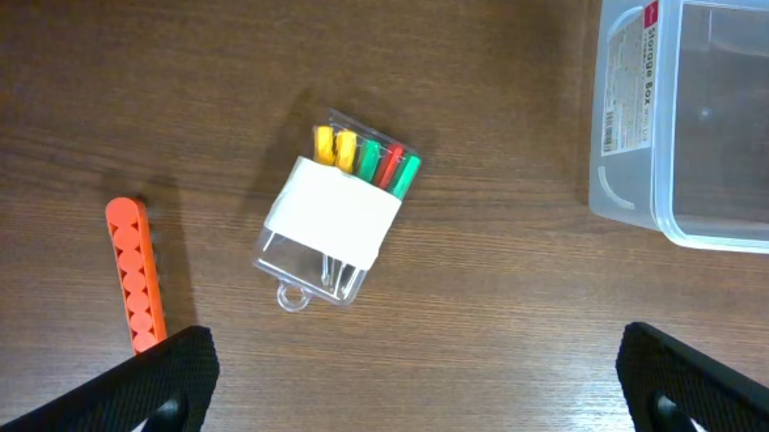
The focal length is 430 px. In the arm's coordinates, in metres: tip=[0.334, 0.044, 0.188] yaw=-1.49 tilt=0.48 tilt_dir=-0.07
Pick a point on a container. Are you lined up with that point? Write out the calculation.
Container: pixel (714, 130)
Where the gripper would land: (395, 251)
Error right in the picture ≈ 0.236 m
Error up in the picture ≈ 0.089 m
Picture right, in the arm's axes = (cos(yaw), sin(yaw)) = (cos(-1.49), sin(-1.49)) = (0.081, -0.997)
Picture up, in the arm's axes = (-sin(yaw), cos(yaw)) = (0.997, 0.081)
Move = error right · picture right + error up · picture up = 0.236 · (0.081, -0.997) + 0.089 · (0.997, 0.081) = (0.108, -0.228) m
Target = tip + move = (0.334, 0.044) + (0.108, -0.228) = (0.442, -0.184) m
Length of the move = √(0.108² + (-0.228)²) = 0.252 m
Lined up (within 0.02 m)? 0.252 ≥ 0.02, so no
